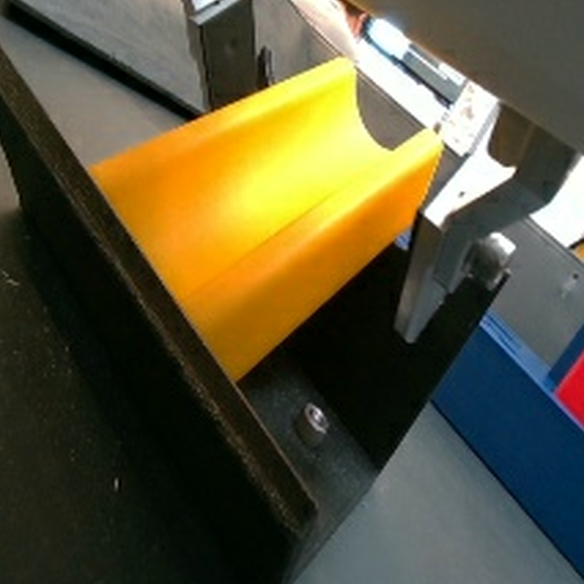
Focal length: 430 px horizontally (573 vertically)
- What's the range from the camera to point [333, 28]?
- 185.7 cm
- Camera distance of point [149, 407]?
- 9.7 cm
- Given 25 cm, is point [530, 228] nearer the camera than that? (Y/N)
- N
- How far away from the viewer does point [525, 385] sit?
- 25.7 cm
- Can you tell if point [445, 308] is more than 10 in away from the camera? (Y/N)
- N
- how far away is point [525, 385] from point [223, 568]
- 22.6 cm
